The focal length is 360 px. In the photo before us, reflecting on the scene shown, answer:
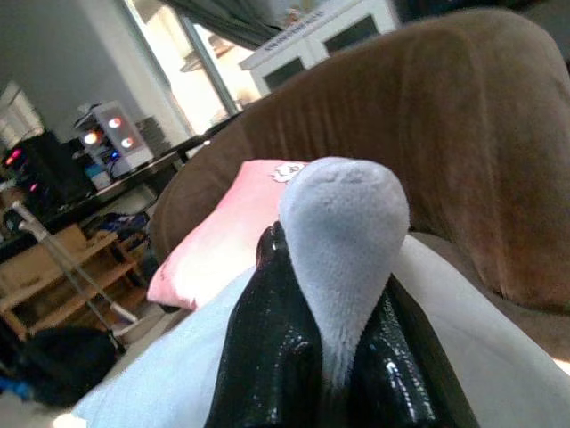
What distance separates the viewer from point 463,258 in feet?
1.681

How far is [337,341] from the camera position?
6.0 centimetres

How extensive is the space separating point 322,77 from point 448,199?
1.454ft

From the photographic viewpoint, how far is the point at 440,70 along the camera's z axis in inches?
19.80

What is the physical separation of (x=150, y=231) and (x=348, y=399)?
898 millimetres

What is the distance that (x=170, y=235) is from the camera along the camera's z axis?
2.780ft

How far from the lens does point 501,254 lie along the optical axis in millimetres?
401

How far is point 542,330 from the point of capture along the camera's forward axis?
38.4 cm

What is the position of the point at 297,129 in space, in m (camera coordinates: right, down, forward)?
(0.024, -0.186, 0.827)

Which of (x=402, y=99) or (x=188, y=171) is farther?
(x=188, y=171)

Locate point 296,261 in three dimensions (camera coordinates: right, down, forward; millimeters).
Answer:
(2, 9, 65)

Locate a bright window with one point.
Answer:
(191, 67)

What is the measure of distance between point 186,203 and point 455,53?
632 mm

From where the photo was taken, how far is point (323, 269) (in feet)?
0.201

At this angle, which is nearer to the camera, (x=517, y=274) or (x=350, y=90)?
(x=517, y=274)

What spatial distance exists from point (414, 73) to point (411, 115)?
2.61 inches

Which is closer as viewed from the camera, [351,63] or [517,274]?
[517,274]

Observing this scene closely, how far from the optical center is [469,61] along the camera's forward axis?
0.452 metres
